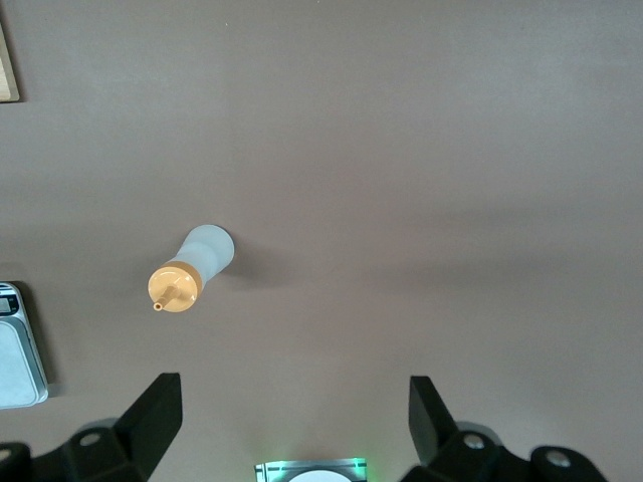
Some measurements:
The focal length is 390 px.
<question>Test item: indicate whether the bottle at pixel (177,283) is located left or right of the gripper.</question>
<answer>left</answer>
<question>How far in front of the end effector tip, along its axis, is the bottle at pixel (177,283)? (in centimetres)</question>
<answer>24.7</answer>
